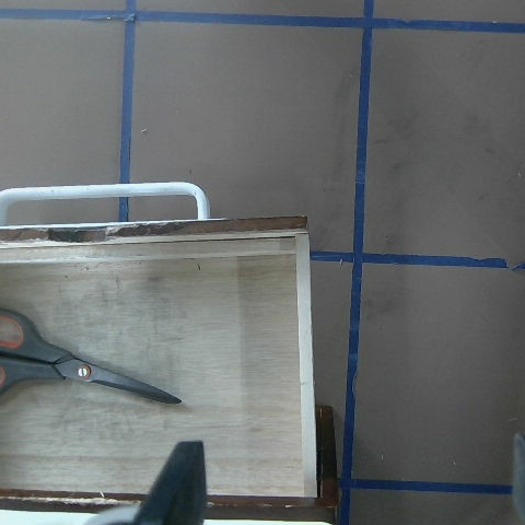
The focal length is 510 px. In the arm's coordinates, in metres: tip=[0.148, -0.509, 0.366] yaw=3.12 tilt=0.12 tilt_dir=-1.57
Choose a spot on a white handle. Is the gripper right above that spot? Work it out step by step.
White handle: at (3, 199)
Spot straight below the gripper: (334, 326)
Offset right in the picture ≈ -0.248 m
Offset up in the picture ≈ 0.116 m
Picture right, in the arm's axes = (cos(yaw), sin(yaw)) = (cos(3.12), sin(3.12)) = (-1.000, 0.022)
Picture up, in the arm's axes = (-sin(yaw), cos(yaw)) = (-0.022, -1.000)
Move = offset right * picture right + offset up * picture up = -0.248 * (-1.000, 0.022) + 0.116 * (-0.022, -1.000) = (0.245, -0.121) m
New position = tip + move = (0.148, -0.509) + (0.245, -0.121) = (0.393, -0.630) m
Length of the move = sqrt(0.245^2 + (-0.121)^2) = 0.273 m
Lined up (within 0.02 m)? 0.273 >= 0.02, so no
